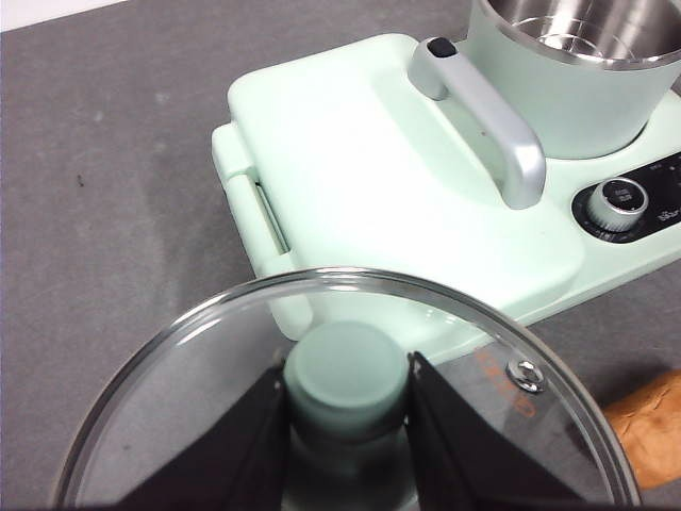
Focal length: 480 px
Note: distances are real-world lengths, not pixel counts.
Q1. Kindly provide the distance between point <255, 78> and point <299, 392>. No need to be exact. Spell it out.
A1. thirty-three centimetres

Q2. From the camera's point of view, is point <170, 100> more than 100 centimetres away?
A2. no

Q3. Quick one: point <299, 392> or point <332, 157>, which is farther out from the camera?
A3. point <332, 157>

